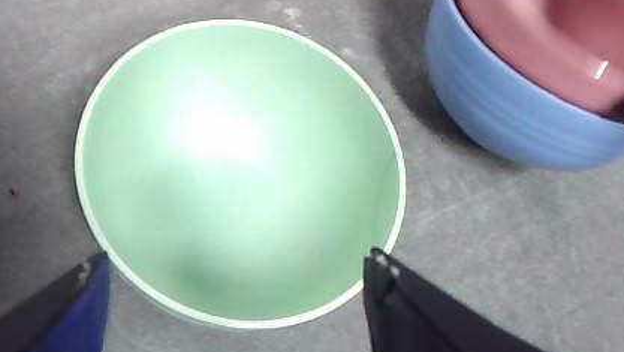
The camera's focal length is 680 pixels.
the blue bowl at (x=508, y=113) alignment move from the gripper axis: 13 centimeters to the right, 3 centimeters down
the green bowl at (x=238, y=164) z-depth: 38 centimeters
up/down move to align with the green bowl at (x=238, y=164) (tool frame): 8 centimeters down
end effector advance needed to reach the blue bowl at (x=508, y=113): 20 centimeters
